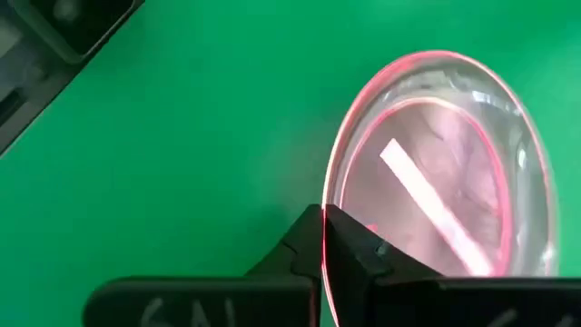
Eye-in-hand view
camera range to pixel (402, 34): 6.8 inches
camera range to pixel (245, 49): 5.7 inches
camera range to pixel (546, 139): 7.5 inches
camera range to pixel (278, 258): 2.6 inches
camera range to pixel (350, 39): 6.4 inches
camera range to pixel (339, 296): 3.2 inches
